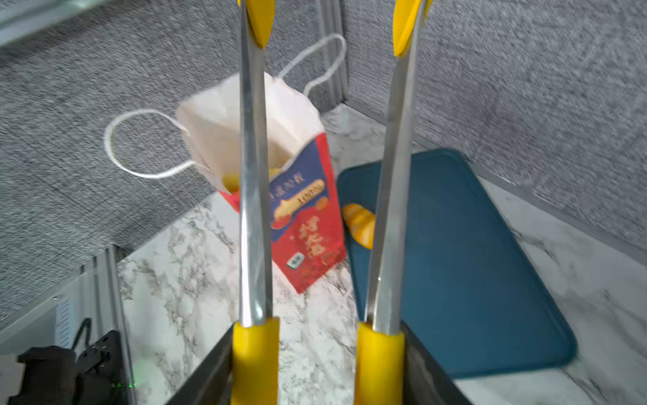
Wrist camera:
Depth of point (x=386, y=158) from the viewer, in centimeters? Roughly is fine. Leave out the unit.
9

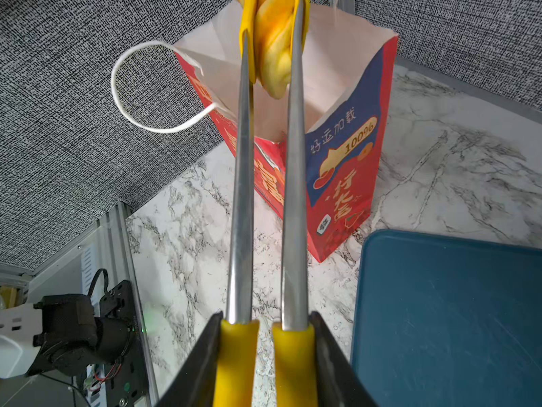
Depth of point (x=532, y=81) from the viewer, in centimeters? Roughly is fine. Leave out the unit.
34

